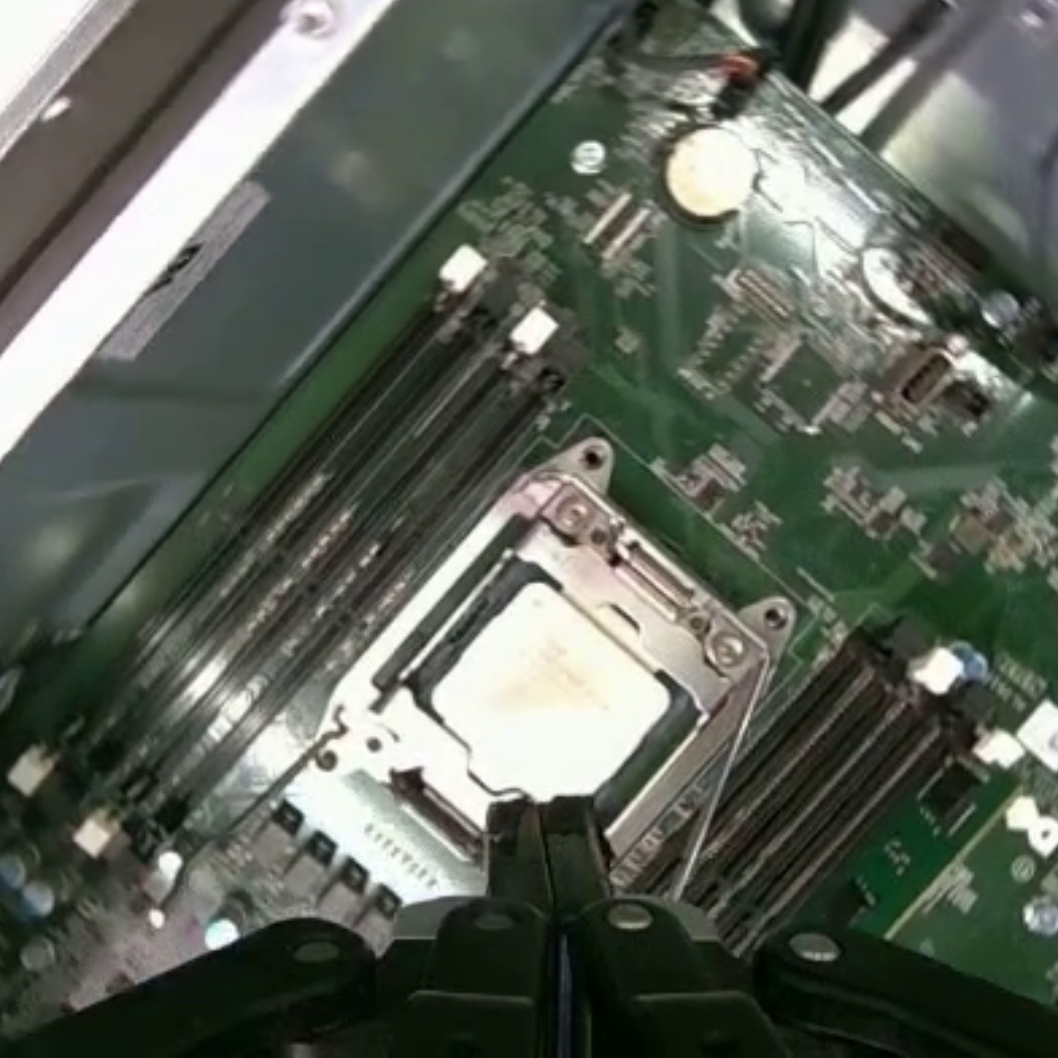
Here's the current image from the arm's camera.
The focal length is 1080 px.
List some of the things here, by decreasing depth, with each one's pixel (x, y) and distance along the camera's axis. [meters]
- black RAM slot: [322, 551], 0.248 m
- black cable: [657, 63], 0.248 m
- black RAM slot: [392, 554], 0.246 m
- black RAM slot: [419, 395], 0.246 m

